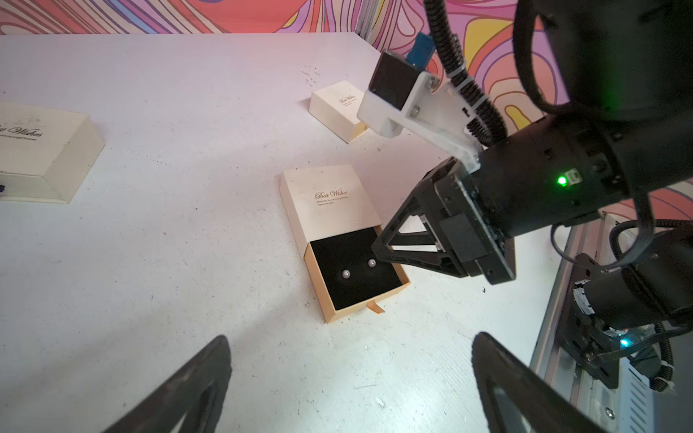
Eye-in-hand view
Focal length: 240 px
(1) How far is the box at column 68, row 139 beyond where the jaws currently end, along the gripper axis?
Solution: About 16 cm.
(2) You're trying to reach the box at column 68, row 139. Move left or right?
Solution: Left.
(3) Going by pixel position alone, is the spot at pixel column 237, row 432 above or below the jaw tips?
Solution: Below.
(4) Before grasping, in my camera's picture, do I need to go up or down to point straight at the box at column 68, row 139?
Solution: Up.
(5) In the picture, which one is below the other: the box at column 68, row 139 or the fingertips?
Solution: The fingertips.
